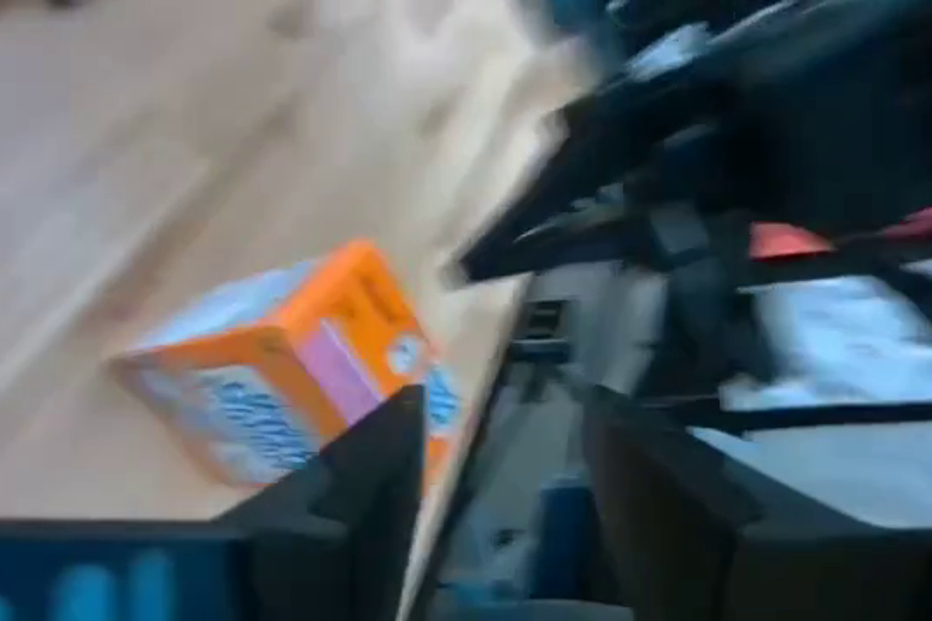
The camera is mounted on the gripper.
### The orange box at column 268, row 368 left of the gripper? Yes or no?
yes

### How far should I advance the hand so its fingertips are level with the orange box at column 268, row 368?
That'd be 0.044 m.

